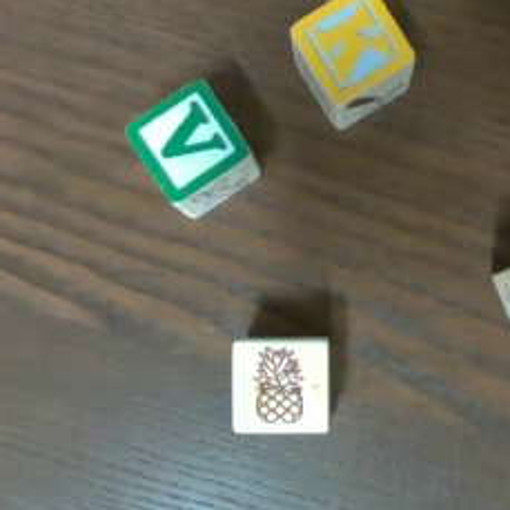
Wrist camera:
Q1. Would rotating the camera to the right push the yellow-topped cube at (355, 59) further from the centre of view?
A1. no

Q2. Would turning the camera left swing it toward or away from the yellow-topped cube at (355, 59)?
A2. away from

Q3. When the pineapple block at (277, 364) is pulled away from the green-lettered cube at (188, 139), which side of the pineapple block at (277, 364) goes last, right or left?
A3. left

Q4. If the pineapple block at (277, 364) were moved slightly rightward in the frame, would it get farther from the green-lettered cube at (188, 139) in the image?
A4. yes

Q5. Using screen coordinates where y increases downward, is the dy needed to move a cursor from the green-lettered cube at (188, 139) to the pineapple block at (277, 364) negative or positive?
A5. positive

